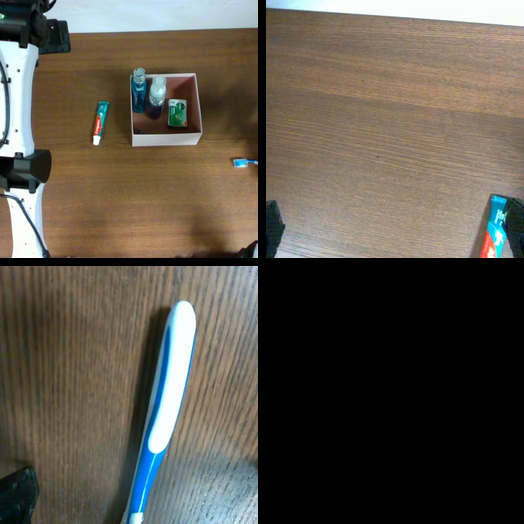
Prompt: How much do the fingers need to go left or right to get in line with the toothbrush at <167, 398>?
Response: 0.6 cm to the right.

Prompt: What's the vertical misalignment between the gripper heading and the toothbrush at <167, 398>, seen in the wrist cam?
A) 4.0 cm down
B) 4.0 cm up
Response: B

